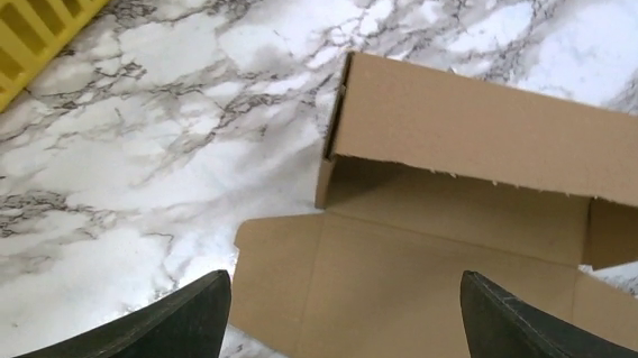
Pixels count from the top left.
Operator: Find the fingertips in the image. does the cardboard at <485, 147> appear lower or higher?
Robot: The cardboard at <485, 147> is higher in the image.
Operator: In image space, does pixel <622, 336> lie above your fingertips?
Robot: No.
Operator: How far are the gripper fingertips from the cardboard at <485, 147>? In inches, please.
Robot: My estimate: 3.4 in.
